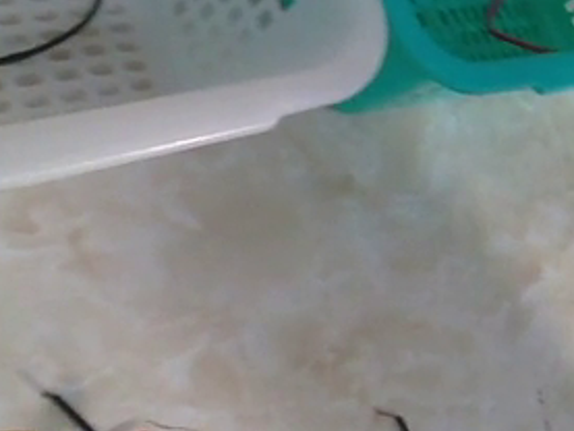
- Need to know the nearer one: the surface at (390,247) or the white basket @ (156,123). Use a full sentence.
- Between the white basket @ (156,123) and the surface at (390,247), the nearer to the camera turns out to be the white basket @ (156,123).
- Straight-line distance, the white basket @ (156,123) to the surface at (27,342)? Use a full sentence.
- The estimated distance from the surface at (27,342) to the white basket @ (156,123) is 11.4 centimeters.
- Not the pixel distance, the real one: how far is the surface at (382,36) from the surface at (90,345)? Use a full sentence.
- The segment joining the surface at (382,36) and the surface at (90,345) has a length of 15.8 centimeters.
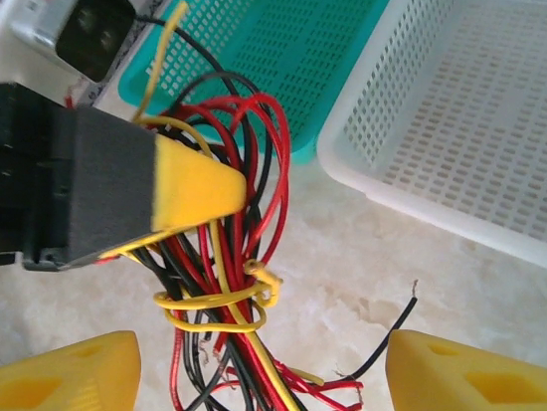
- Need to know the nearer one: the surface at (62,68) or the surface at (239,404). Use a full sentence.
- Between the surface at (239,404) and the surface at (62,68), the nearer to the camera turns out to be the surface at (62,68).
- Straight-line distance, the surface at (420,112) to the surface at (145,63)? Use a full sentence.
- The estimated distance from the surface at (145,63) to the surface at (420,112) is 32.8 centimeters.
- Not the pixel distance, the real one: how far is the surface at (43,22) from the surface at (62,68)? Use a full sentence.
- The segment joining the surface at (43,22) and the surface at (62,68) has a length of 2.5 centimeters.
